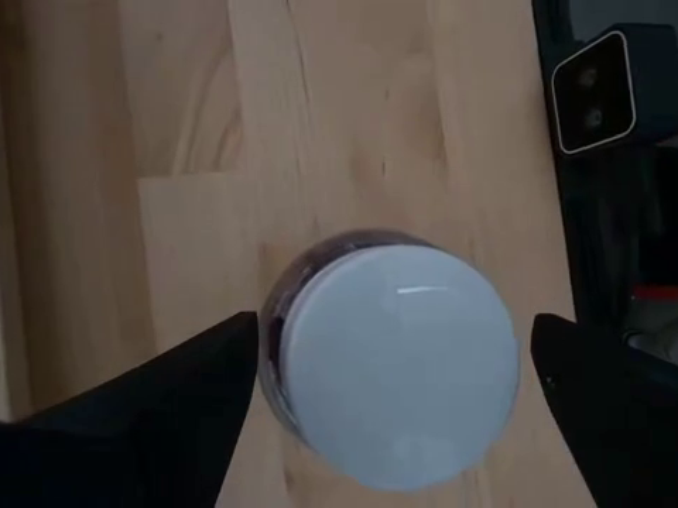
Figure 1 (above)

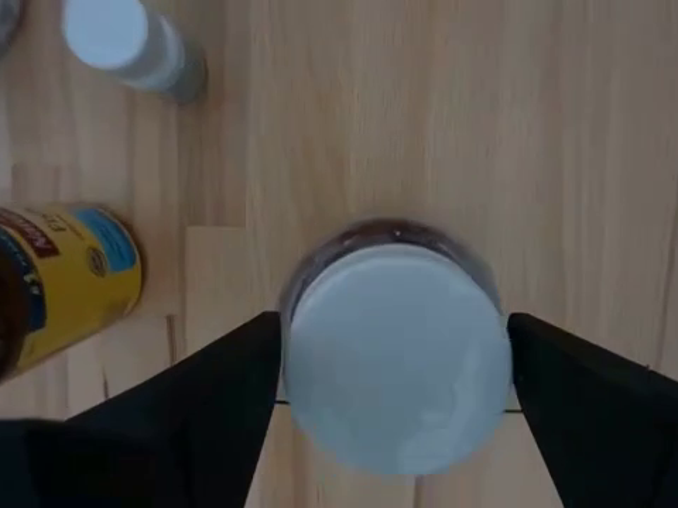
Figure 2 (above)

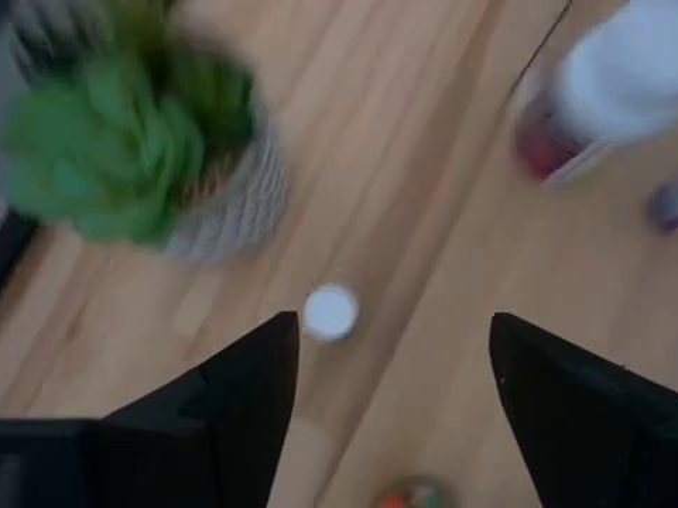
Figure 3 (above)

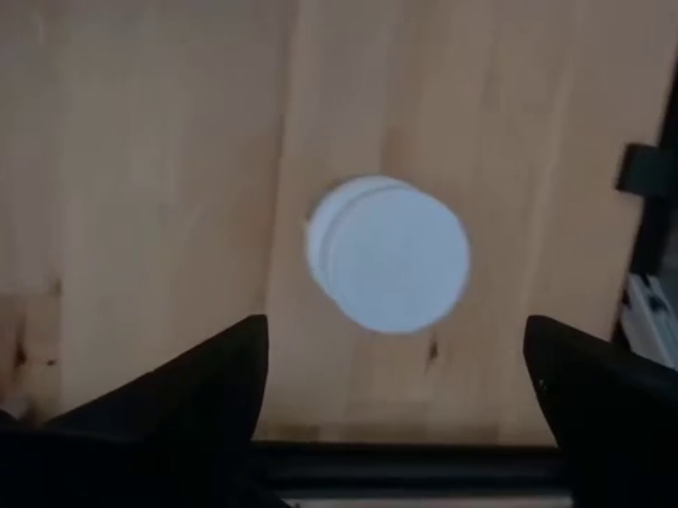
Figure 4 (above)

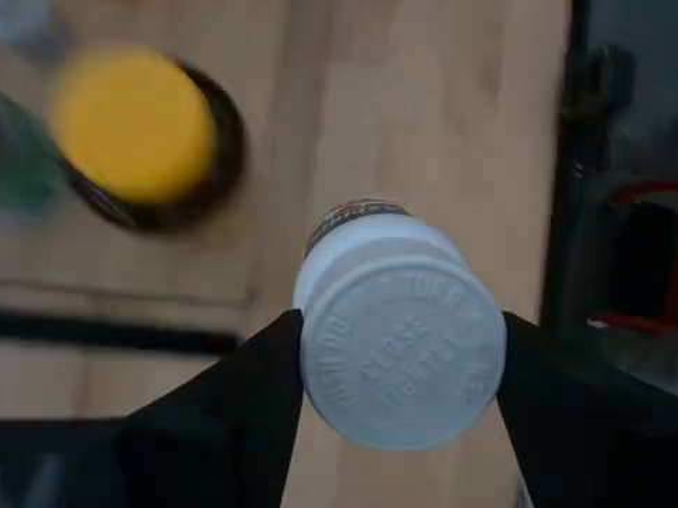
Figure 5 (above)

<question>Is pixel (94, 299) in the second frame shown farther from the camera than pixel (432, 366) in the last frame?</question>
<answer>Yes.</answer>
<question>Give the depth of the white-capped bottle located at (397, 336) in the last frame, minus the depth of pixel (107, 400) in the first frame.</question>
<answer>2.9 cm.</answer>
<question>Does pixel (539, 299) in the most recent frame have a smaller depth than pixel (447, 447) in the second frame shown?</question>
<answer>No.</answer>
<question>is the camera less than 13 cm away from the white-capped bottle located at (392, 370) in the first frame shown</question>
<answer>Yes.</answer>
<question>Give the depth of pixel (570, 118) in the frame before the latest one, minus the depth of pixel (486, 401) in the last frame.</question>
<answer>13.5 cm.</answer>
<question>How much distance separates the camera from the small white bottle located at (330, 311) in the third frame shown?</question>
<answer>~29.4 cm.</answer>
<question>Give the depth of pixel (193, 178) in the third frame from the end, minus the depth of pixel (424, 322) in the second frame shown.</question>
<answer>14.5 cm.</answer>
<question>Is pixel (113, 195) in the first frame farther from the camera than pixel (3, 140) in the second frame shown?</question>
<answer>No.</answer>
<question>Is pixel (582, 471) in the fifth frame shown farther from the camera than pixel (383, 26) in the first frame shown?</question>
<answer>No.</answer>
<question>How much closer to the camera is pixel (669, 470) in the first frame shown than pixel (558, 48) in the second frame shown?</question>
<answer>13.2 cm.</answer>
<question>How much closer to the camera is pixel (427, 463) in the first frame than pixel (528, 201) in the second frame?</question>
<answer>11.1 cm.</answer>
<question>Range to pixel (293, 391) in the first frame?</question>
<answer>~9.1 cm.</answer>
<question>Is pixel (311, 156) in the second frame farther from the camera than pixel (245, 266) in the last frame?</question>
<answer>No.</answer>
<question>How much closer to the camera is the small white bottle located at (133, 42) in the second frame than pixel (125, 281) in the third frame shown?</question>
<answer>19.0 cm.</answer>
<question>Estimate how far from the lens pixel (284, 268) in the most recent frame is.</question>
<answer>~33.9 cm.</answer>
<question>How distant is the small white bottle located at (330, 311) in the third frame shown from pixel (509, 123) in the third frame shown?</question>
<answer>~19.1 cm.</answer>
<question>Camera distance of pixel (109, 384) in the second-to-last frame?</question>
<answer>~22.9 cm.</answer>
